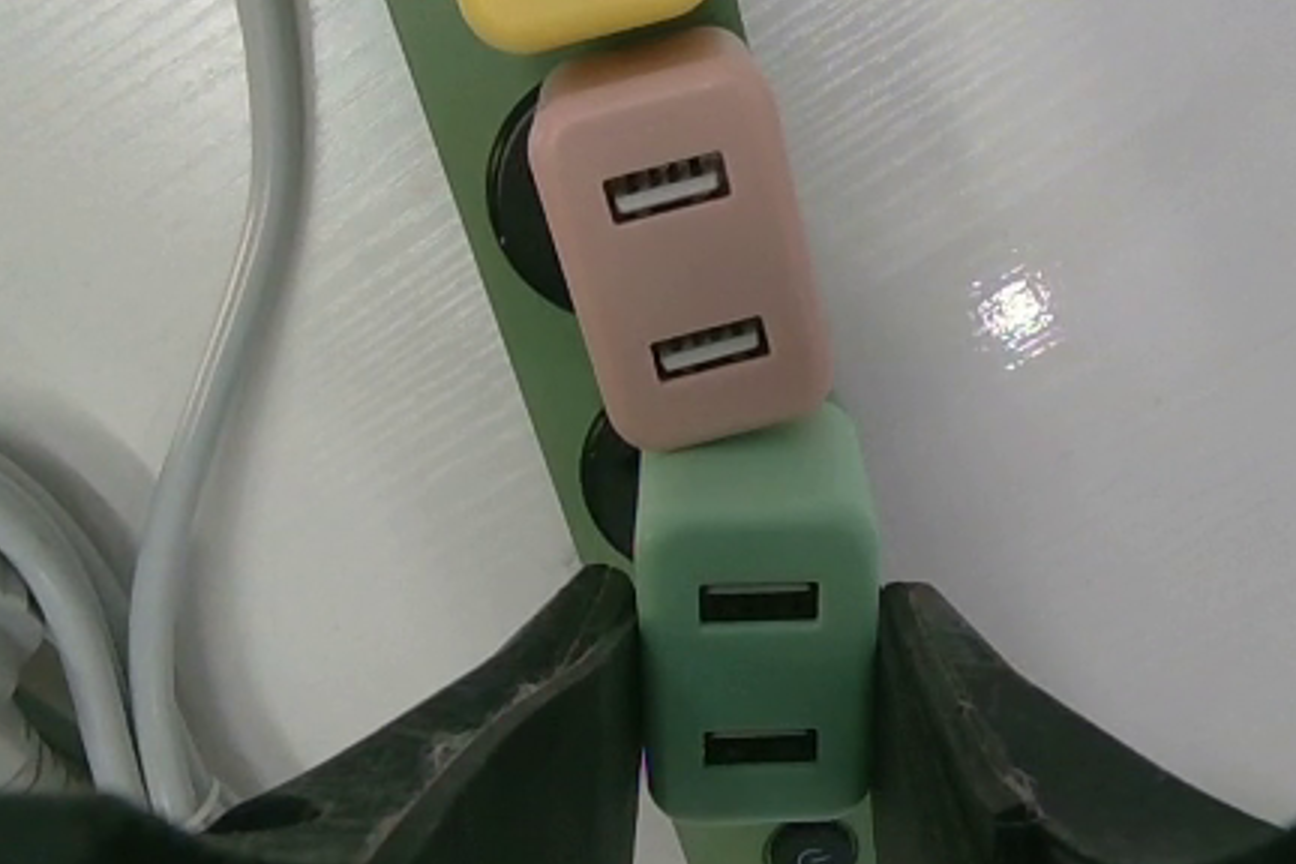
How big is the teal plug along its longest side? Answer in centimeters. I'd guess 4.3 centimeters.
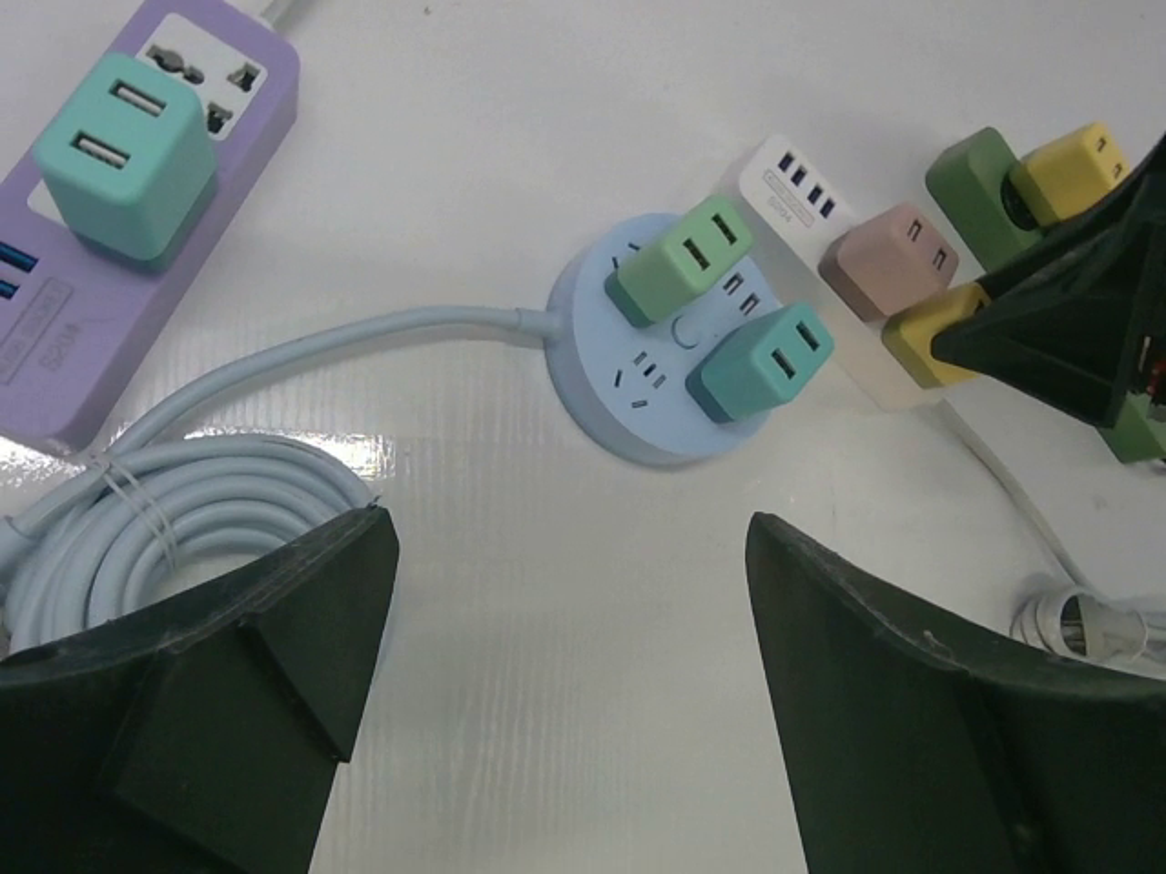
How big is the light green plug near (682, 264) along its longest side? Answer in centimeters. I'd guess 5.7 centimeters.
